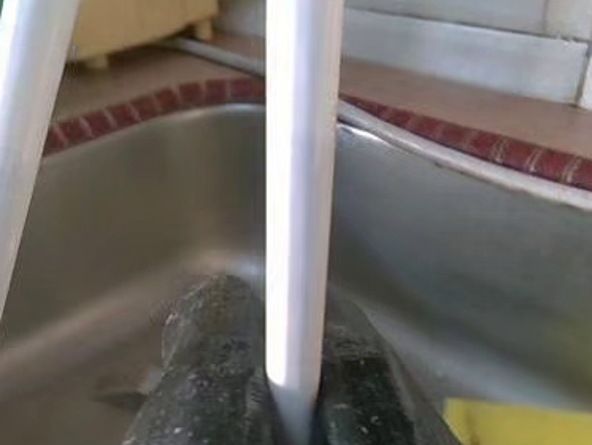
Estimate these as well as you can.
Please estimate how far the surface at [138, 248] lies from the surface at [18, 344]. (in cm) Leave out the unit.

11

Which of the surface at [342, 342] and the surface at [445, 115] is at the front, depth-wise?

surface at [342, 342]

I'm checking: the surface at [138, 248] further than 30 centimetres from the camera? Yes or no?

yes

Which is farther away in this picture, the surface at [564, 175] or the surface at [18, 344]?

surface at [18, 344]

